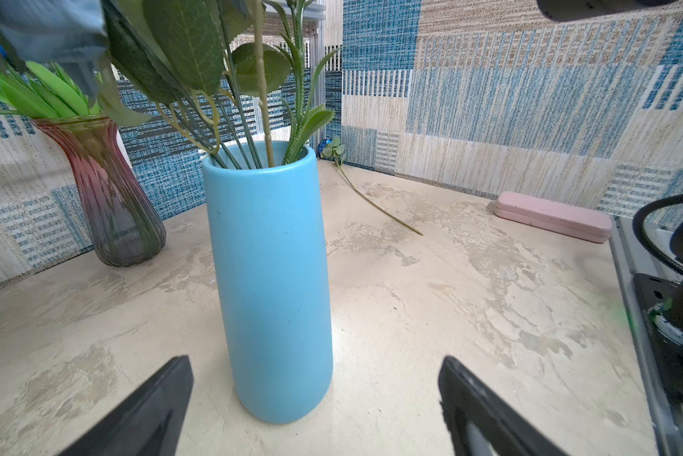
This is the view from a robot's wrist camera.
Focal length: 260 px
**How far ahead of the fingertips is the blue vase, measured along the gripper's pointing direction? A rough figure will do.**
~7 cm.

**What's the horizontal offset of the blue vase from the tool tip in this view? A rough figure will do.**
Left by 2 cm.

